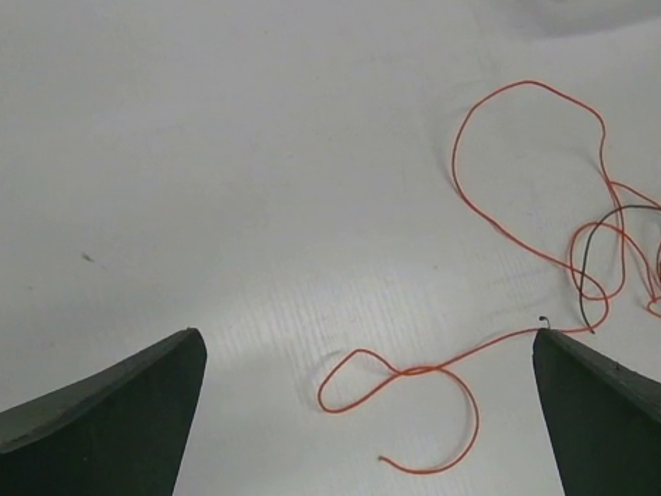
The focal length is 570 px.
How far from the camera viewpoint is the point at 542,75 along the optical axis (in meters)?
0.43

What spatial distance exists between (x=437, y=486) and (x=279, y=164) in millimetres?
232

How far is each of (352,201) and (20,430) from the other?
300 mm

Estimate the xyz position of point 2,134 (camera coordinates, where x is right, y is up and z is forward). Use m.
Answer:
(-0.188, 0.064, 0.330)

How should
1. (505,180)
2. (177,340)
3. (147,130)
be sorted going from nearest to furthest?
(177,340)
(147,130)
(505,180)

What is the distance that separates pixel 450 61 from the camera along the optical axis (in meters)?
0.41

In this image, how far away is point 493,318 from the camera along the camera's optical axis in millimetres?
382

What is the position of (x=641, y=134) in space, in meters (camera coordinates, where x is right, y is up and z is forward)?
(0.252, 0.093, 0.445)

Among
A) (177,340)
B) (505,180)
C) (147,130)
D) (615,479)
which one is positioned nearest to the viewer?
(615,479)

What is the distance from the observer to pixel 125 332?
0.32 metres

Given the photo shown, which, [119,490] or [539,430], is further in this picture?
[539,430]

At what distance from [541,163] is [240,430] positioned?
28.5 cm

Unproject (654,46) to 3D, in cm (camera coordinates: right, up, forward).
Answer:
(27.4, 17.2, 46.6)

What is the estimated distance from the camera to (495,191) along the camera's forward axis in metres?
0.40

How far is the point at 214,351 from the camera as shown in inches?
13.12

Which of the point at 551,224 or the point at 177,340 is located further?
the point at 551,224

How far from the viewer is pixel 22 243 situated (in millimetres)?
320

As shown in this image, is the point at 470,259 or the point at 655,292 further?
the point at 655,292

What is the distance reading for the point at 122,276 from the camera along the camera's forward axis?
32.9 centimetres

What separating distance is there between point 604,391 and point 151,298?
279mm

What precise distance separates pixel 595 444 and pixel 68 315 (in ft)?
0.96

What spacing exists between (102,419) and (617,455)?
9.0cm

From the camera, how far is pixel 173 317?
331 millimetres
